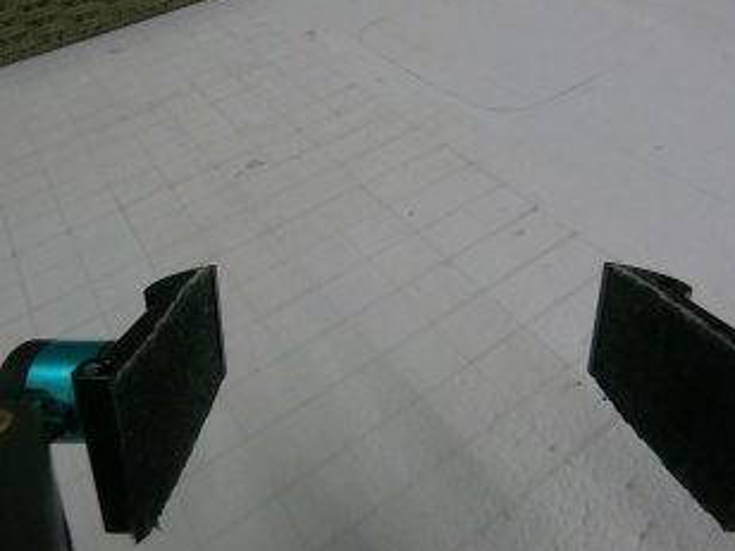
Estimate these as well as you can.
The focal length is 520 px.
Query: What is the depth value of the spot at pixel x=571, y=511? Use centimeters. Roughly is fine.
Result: 14
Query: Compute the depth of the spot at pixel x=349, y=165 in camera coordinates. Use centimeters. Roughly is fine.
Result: 24
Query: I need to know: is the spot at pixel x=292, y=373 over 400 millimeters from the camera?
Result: No
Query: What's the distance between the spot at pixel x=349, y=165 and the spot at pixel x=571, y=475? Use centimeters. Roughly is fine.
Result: 16
